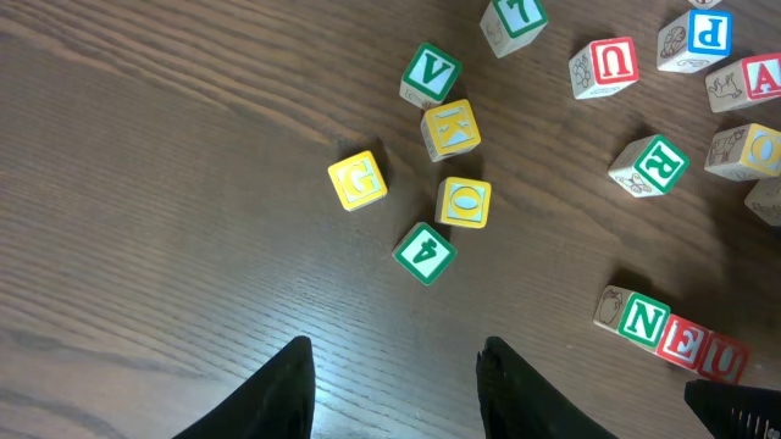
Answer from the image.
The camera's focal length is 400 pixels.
Prompt: What's the fingertip-to-target distance if the target is the red-faced cube at (725, 359) (centimetres)? Answer in a sentence.
Response: Measured from the fingertips, the red-faced cube at (725, 359) is 28.2 cm away.

Prompt: Give the lateral move that would center the gripper on the yellow block at (356, 177). Measure in centimetres. Answer in a sentence.
Response: To line the gripper up with the yellow block at (356, 177), it needs to move 2.3 cm left.

Prompt: Is the yellow block at (356, 177) still farther away than 10 cm along the line the tool tip is pointing?
Response: Yes.

